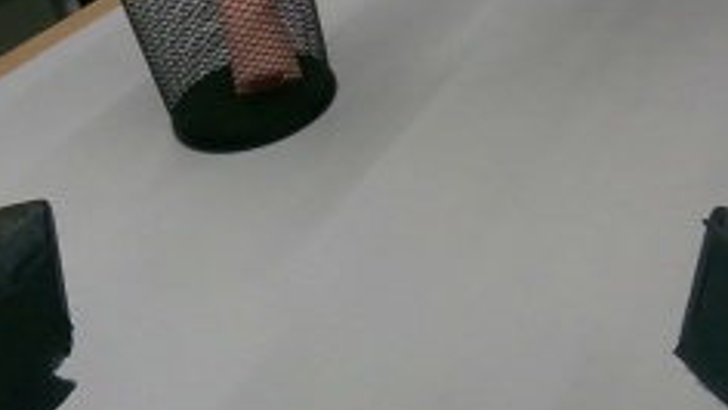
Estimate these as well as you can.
Seen from the camera, the brush handle @ <251, 20> lies at a depth of 281 mm.
The depth of point <538, 57> is 323 mm.
The distance separating point <202, 362> and the brush handle @ <251, 20> is roughly 147 mm.
